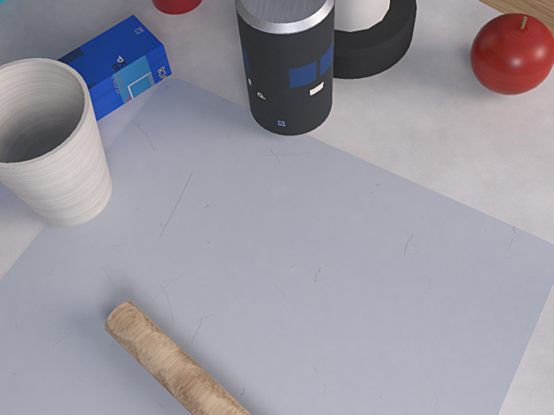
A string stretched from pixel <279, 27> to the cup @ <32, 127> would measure 7.8 inches.
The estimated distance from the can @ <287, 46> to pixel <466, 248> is 7.4 inches.
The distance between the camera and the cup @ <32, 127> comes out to 19.5 inches.
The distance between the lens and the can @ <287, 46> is 17.5 inches.
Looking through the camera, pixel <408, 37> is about 21.7 inches away.
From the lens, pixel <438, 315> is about 18.1 inches away.
